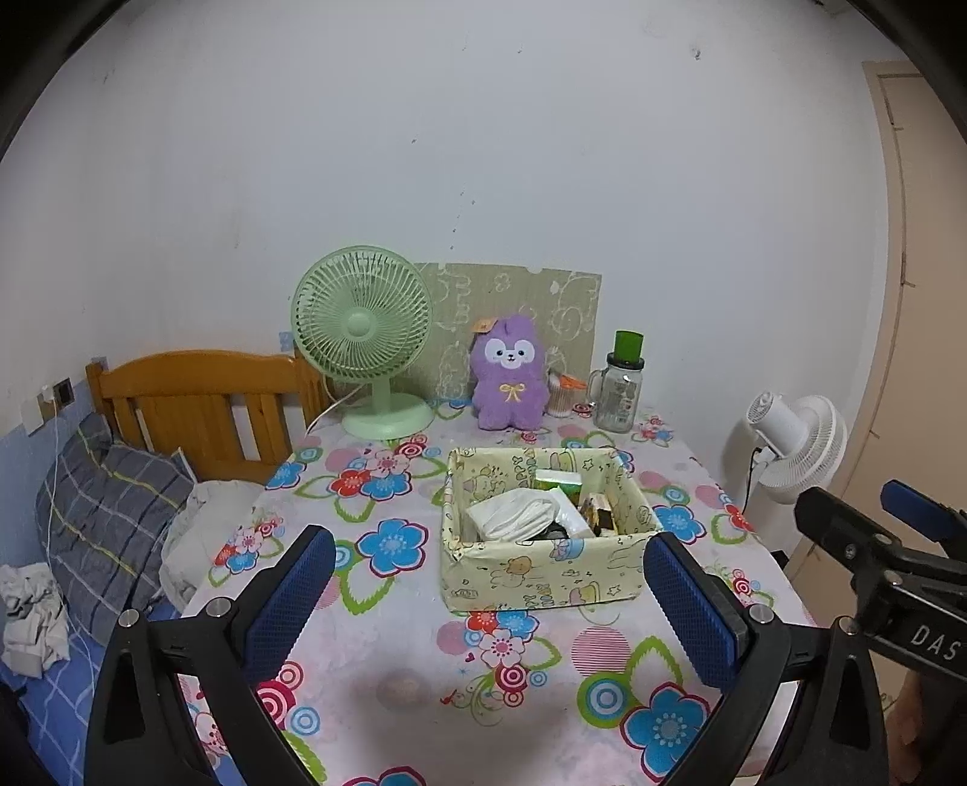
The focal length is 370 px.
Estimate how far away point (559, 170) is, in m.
0.601
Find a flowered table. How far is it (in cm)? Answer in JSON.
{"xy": [422, 659], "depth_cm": 28.0}
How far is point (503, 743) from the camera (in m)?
0.209
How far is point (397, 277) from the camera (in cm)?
49.3
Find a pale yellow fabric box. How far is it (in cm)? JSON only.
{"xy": [537, 574], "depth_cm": 29.9}
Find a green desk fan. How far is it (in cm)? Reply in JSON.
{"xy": [362, 338], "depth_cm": 50.9}
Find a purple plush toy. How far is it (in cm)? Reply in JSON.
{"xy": [509, 380], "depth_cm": 66.0}
